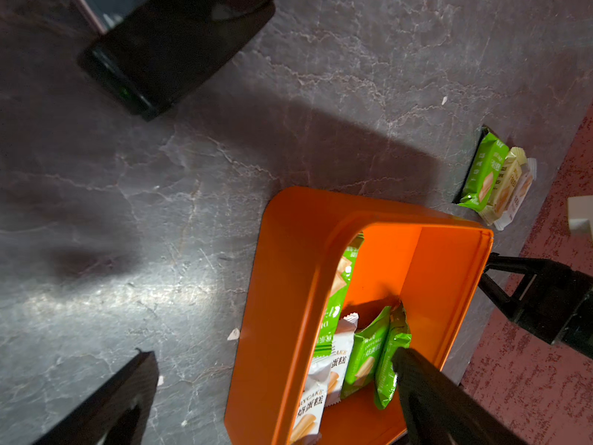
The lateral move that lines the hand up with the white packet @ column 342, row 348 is 5 cm right.
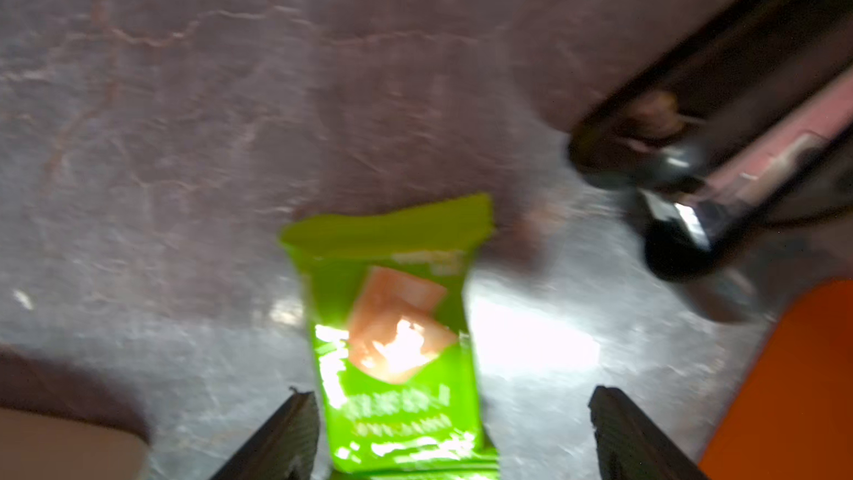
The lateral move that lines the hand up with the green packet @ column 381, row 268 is 2 cm left.
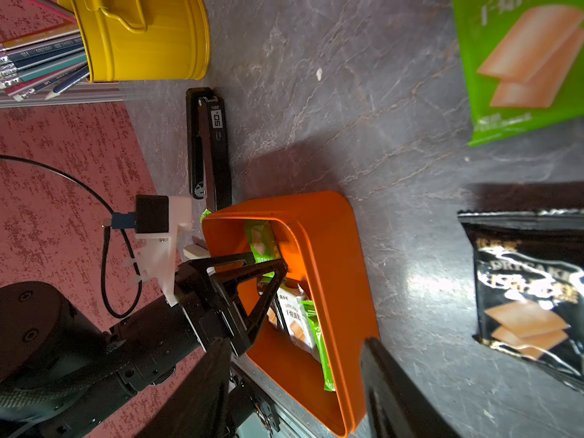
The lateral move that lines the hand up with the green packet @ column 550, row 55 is 9 cm right.
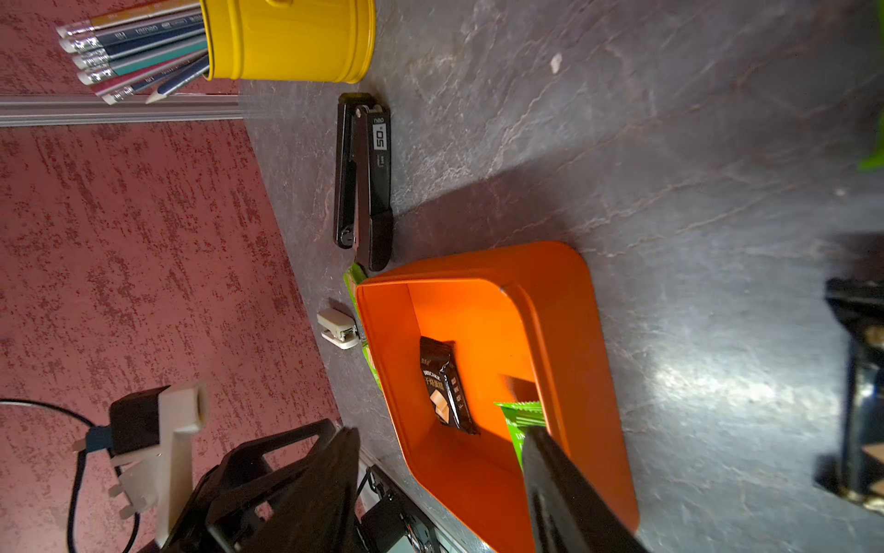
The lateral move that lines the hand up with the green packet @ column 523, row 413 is 6 cm right.
